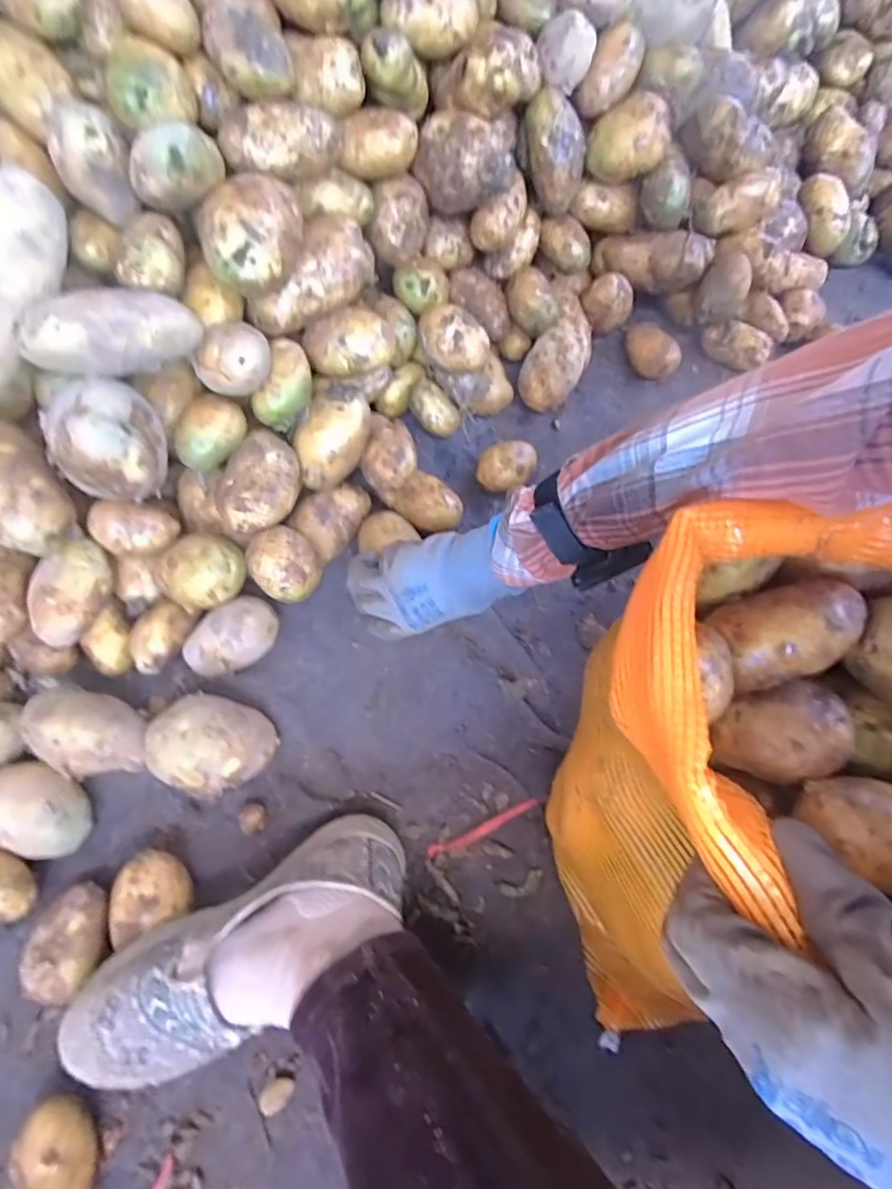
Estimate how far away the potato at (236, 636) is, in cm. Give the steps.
Edge pixels: (184, 661), (277, 615)
True size ≈ 9.5 cm
Size in pixels = sqrt((277 - 184)^2 + (661 - 615)^2) = 104 px
Focal length ≈ 560 px
Distance = focal length * true size / size in pixels = 560 * 9.5 / 104 = 51.2 cm
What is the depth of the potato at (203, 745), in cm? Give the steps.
Edge pixels: (143, 745), (279, 745)
True size ≈ 11.4 cm
Size in pixels = 279 - 143 = 136 px
Distance = focal length * true size / size in pixels = 560 * 11.4 / 136 = 46.9 cm
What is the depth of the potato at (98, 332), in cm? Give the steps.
Edge pixels: (17, 332), (203, 332)
True size ≈ 14.2 cm
Size in pixels = 203 - 17 = 186 px
Distance = focal length * true size / size in pixels = 560 * 14.2 / 186 = 42.8 cm
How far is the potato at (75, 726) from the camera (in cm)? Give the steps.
Edge pixels: (19, 729), (145, 729)
True size ≈ 10.5 cm
Size in pixels = 145 - 19 = 126 px
Distance = focal length * true size / size in pixels = 560 * 10.5 / 126 = 46.7 cm
